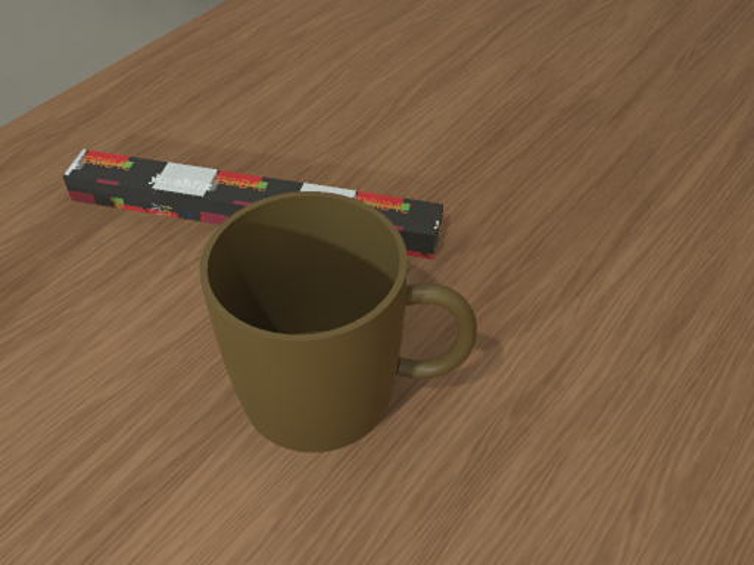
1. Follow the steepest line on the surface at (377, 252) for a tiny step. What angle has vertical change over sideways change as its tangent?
89 degrees
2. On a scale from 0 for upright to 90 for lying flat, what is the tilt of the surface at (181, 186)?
90 degrees
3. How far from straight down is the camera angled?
42 degrees
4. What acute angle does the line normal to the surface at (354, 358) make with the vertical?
89 degrees
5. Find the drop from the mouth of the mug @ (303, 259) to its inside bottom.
0.102 metres
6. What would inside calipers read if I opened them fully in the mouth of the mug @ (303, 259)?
0.091 metres
